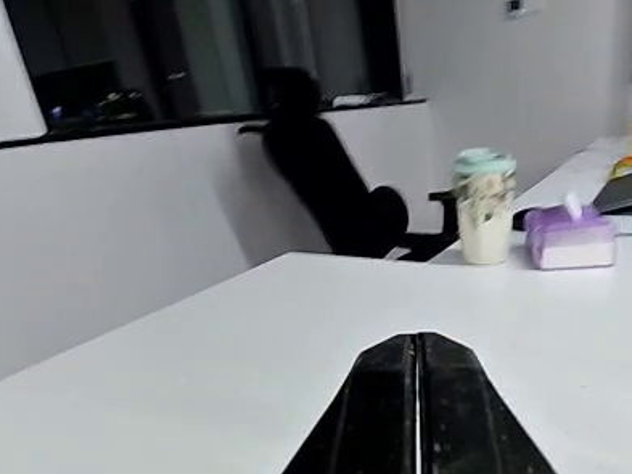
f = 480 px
(1) how far is the surface at (143, 428) from the surface at (531, 277) in real life
In centimeters, please. Leave out the unit.
Solution: 46.4
(2) Find the distance between the surface at (143, 428) and the camera. In centimeters, please. Leave out the unit.
Solution: 40.4
(3) I'd like to know which is nearer the camera: the surface at (512, 254) or the surface at (531, 277).
Solution: surface at (531, 277)
